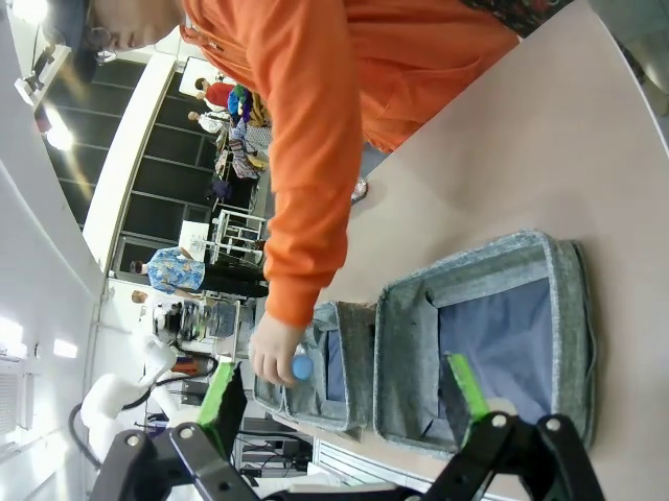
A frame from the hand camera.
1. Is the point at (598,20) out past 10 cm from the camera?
yes
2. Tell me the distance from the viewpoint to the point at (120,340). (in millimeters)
5186 mm
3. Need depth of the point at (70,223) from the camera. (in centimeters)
355.2 cm
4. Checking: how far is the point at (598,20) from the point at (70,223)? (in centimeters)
466.0 cm
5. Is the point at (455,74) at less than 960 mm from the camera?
yes
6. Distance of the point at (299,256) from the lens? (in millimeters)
460 mm
